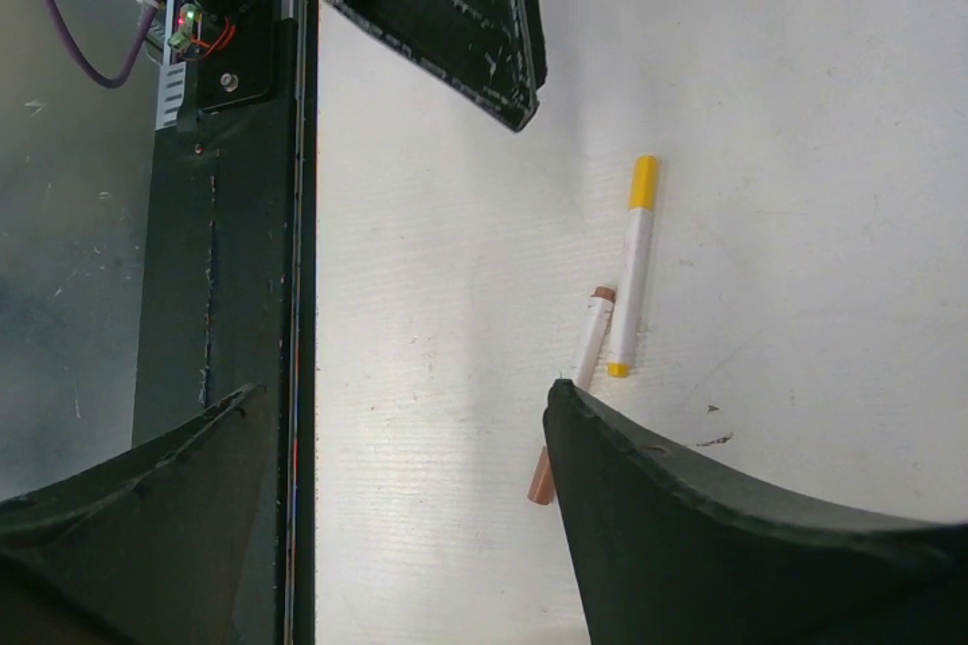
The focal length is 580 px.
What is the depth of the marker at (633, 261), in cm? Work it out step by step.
Actual size ≈ 12.2 cm
Edges: (617, 377), (649, 156)
Apparent size = √((649 - 617)² + (377 - 156)²) = 223 px
Depth = focal length · actual size / apparent size = 580 · 12.2 / 223 = 31.7 cm
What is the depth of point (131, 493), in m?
0.079
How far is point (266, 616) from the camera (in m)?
0.370
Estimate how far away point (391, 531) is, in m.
0.348
